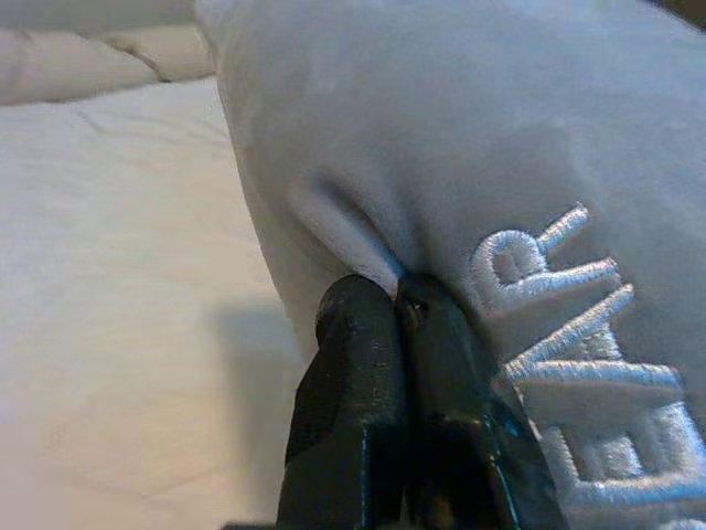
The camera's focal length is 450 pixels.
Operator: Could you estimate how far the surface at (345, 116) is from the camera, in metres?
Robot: ~0.105 m
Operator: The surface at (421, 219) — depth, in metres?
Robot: ~0.091 m
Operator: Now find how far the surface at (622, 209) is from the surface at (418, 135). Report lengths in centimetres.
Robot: ~4.1 cm
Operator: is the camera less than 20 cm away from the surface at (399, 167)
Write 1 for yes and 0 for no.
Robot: 1
